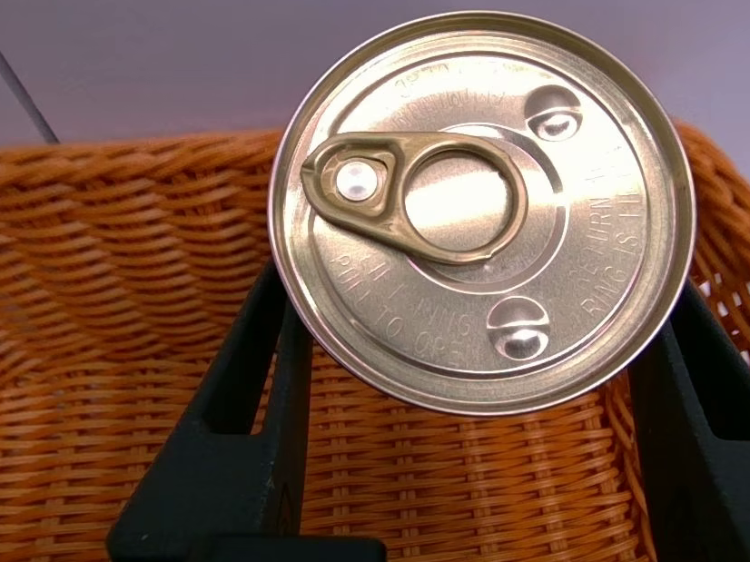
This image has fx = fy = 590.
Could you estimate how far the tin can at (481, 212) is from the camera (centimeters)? 10.0 cm from the camera.
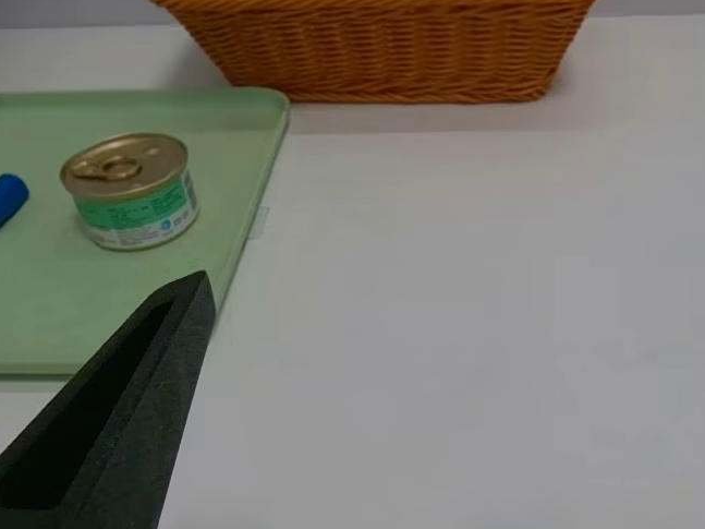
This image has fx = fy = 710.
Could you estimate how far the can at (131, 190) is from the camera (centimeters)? 35.3 cm from the camera.
